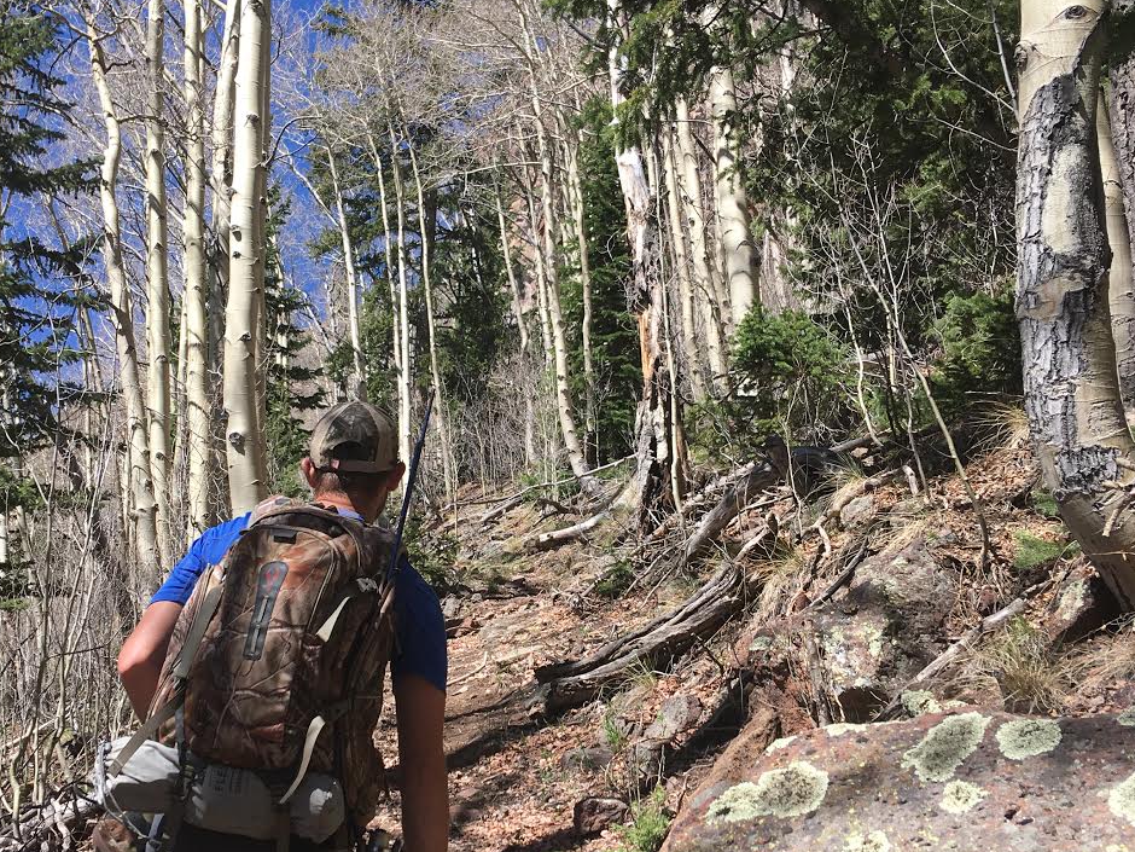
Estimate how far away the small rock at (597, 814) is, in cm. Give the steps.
Endpoints: (572, 813), (628, 813)
Physical size ≈ 25.4 cm
Size in pixels = 628 - 572 = 56 px
Focal length ≈ 1100 px
Depth = focal length * physical size / size in pixels = 1100 * 25.4 / 56 = 498.9 cm
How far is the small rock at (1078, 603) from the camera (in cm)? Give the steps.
Endpoints: (1047, 637), (1114, 596)
Physical size ≈ 28.8 cm
Size in pixels = sqrt((1114 - 1047)^2 + (637 - 596)^2) = 79 px
Depth = focal length * physical size / size in pixels = 1100 * 28.8 / 79 = 401.0 cm
